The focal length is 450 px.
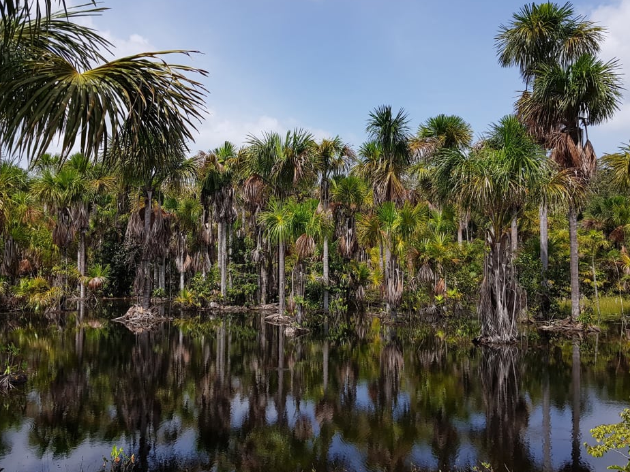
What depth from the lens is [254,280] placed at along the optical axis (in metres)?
34.6

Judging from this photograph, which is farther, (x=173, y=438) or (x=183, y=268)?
(x=183, y=268)

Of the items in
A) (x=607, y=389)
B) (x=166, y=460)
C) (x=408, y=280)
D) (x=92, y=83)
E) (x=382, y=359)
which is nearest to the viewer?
(x=92, y=83)

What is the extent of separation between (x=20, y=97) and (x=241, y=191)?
91.9ft

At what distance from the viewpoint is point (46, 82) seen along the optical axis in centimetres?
442

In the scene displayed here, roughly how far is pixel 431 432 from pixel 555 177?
13459mm

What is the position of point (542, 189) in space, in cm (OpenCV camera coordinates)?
(838, -169, 1659)

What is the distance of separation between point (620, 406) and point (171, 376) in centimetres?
1110

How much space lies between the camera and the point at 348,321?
26702 mm

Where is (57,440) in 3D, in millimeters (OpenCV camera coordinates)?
(-4508, 3588, 7713)

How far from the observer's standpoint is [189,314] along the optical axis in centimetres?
3009

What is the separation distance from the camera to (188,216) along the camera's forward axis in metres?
38.9

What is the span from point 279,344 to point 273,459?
11.2 m

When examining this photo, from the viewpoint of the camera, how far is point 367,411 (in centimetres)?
952

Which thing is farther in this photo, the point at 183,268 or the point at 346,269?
the point at 183,268

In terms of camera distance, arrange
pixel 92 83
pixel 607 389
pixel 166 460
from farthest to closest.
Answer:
pixel 607 389
pixel 166 460
pixel 92 83

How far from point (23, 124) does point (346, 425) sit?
733 cm

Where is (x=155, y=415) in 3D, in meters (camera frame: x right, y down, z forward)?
(-3.29, 3.73, 9.13)

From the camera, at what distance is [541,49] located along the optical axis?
2530 cm

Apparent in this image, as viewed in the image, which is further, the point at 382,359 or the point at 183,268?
the point at 183,268

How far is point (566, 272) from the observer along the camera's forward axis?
2440 centimetres

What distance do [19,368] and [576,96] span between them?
24114mm

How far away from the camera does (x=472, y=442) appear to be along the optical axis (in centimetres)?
774
